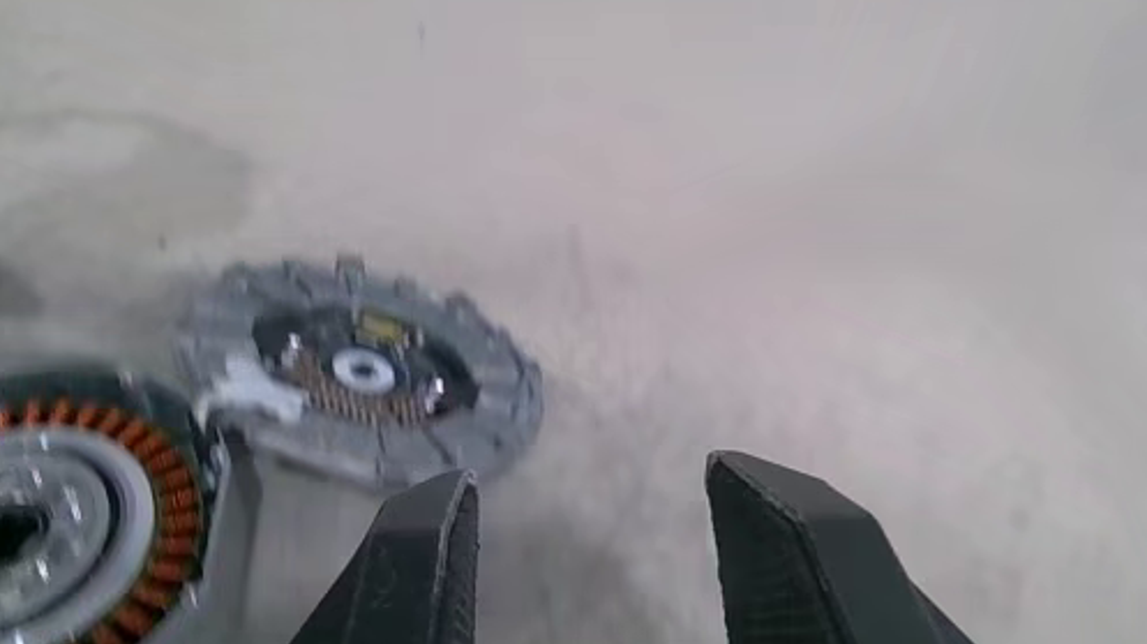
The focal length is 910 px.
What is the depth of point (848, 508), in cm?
7.8
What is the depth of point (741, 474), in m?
0.089
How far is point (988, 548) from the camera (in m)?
0.209
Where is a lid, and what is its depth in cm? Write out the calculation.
Position in the image: (361, 375)
Edges: (189, 313), (534, 433)
Apparent size = √((534 - 189)² + (433 - 313)²) = 365 px
True size ≈ 8.0 cm
Depth = focal length × true size / apparent size = 910 × 8.0 / 365 = 19.9 cm
